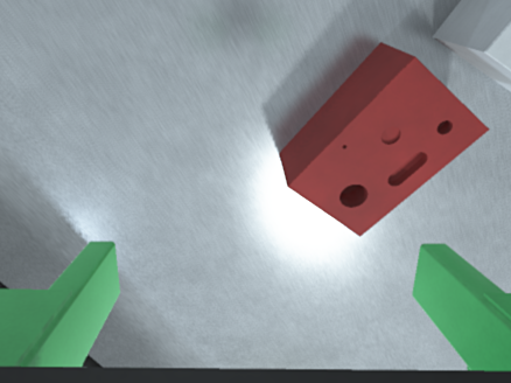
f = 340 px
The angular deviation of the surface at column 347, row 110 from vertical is 0 deg.
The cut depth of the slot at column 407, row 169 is 0.9 cm.
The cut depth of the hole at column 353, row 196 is 2.5 cm.
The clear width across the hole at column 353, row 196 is 2.6 cm.
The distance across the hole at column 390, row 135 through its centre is 1.6 cm.
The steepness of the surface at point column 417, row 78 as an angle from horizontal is 0 deg.
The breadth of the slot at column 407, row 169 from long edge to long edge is 1.5 cm.
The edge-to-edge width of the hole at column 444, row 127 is 1.3 cm.
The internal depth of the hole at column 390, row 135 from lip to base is 0.3 cm.
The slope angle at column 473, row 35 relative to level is 90 deg.
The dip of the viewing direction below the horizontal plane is 57 deg.
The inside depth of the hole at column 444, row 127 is 1.2 cm.
